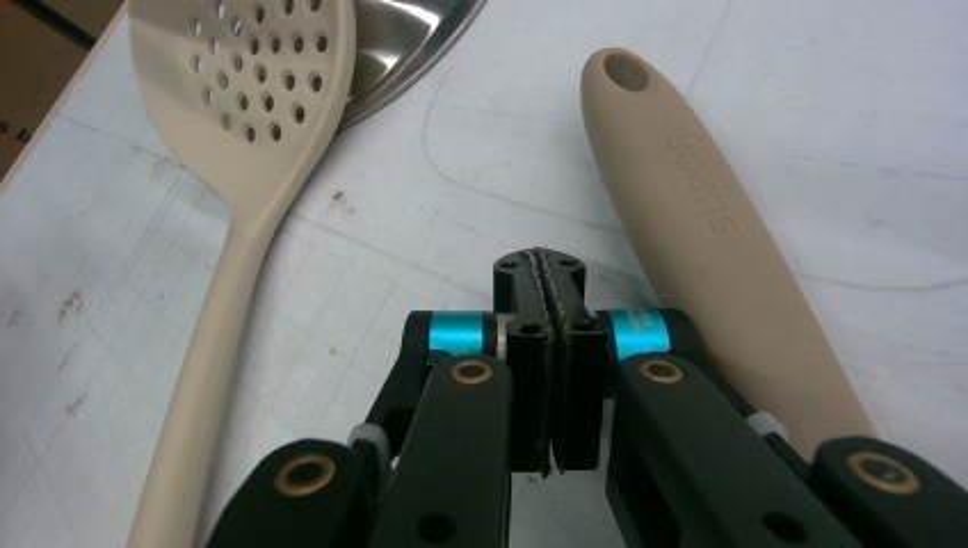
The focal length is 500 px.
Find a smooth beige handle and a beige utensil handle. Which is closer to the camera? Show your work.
Smooth beige handle: pixel (720, 277), depth ≈ 8.4 cm
Beige utensil handle: pixel (172, 496), depth ≈ 12.6 cm
Comparison: 8.4 < 12.6
Answer: smooth beige handle
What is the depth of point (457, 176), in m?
0.14
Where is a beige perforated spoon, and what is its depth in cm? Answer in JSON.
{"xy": [243, 62], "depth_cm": 18.3}
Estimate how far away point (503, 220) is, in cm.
12.7
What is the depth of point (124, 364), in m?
0.18
